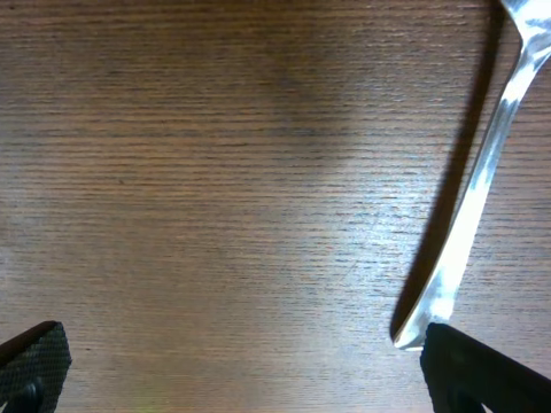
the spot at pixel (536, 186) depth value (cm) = 13.3
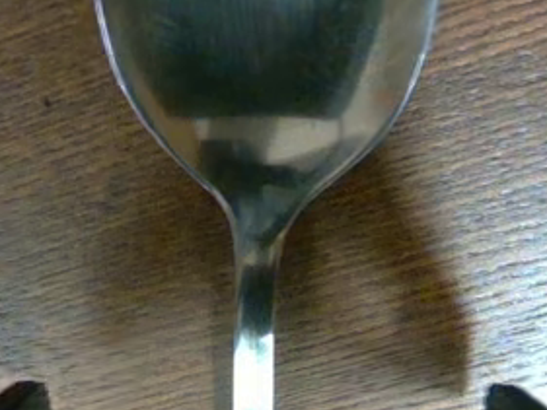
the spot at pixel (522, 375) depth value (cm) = 10.4
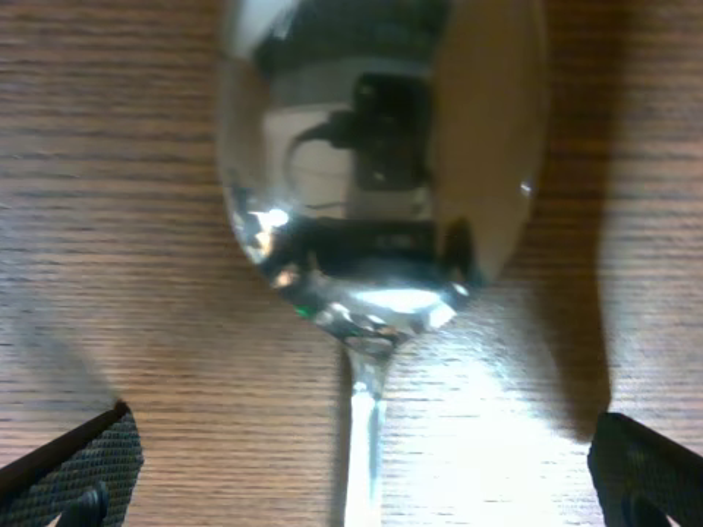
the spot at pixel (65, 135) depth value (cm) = 7.0
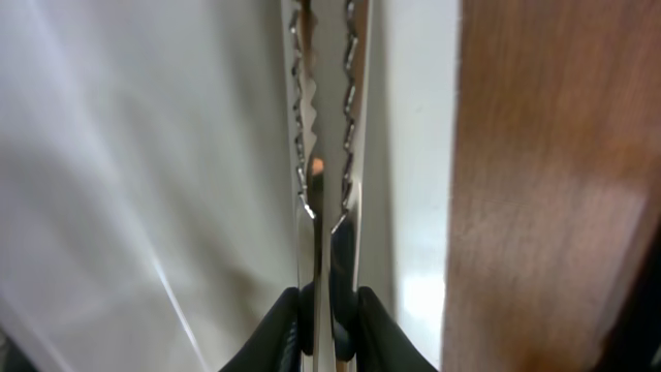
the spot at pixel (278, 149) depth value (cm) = 12.2
